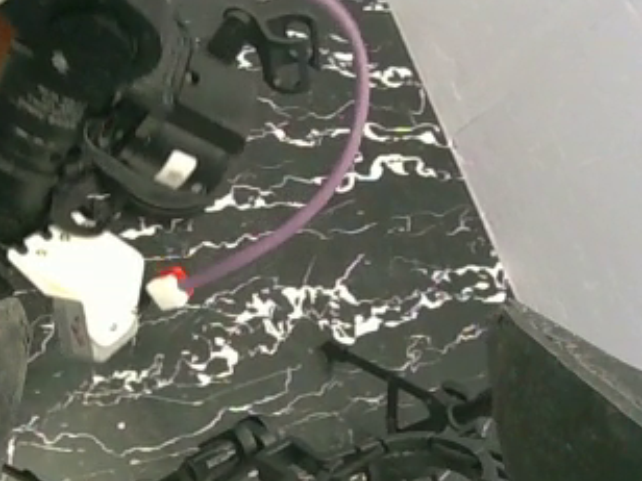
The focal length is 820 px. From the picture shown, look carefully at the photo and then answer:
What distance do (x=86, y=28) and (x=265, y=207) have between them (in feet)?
1.35

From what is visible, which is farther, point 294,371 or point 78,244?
point 294,371

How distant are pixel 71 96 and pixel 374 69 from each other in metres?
0.54

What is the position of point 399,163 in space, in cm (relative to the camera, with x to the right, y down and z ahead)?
(7.6, -7.7, 81.8)

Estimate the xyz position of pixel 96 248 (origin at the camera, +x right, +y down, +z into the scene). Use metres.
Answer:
(-0.125, 0.005, 0.447)

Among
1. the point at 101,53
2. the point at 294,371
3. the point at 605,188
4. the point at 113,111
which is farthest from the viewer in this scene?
the point at 605,188

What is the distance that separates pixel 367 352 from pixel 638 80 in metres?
0.32

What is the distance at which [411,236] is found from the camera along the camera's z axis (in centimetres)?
78.5

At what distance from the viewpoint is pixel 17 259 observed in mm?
419

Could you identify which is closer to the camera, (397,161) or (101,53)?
(101,53)

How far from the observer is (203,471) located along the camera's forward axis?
0.30 meters

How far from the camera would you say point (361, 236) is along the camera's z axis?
0.76 meters

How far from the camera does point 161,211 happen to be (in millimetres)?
652

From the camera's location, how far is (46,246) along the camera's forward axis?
17.02 inches

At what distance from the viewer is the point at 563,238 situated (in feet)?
2.52

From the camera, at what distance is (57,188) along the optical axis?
422mm

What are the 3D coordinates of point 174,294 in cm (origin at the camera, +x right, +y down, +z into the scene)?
(-8.3, 3.0, 45.8)

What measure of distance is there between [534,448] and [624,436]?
0.105 ft

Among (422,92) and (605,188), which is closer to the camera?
(605,188)

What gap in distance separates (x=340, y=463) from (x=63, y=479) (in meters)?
0.34

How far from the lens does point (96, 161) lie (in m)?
0.41

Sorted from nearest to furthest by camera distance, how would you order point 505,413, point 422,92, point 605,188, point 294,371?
point 505,413 < point 294,371 < point 605,188 < point 422,92

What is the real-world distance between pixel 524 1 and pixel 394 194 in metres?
0.22
